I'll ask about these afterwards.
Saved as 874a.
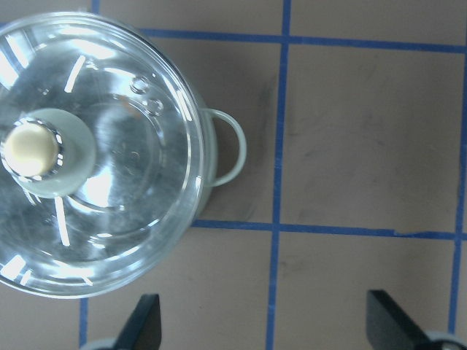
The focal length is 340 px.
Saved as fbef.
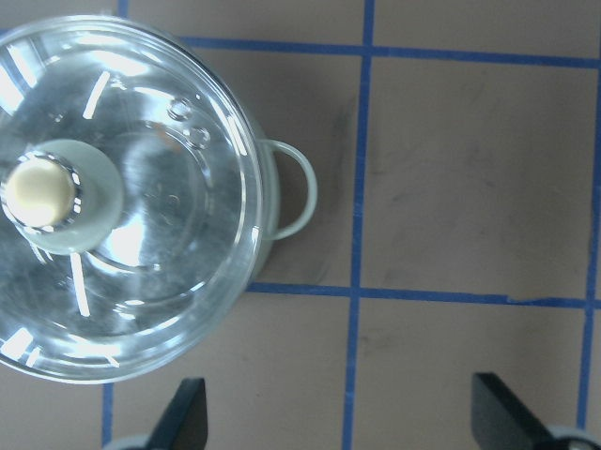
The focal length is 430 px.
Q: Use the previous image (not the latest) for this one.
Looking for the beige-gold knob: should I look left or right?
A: Left.
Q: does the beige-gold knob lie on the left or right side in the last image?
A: Left.
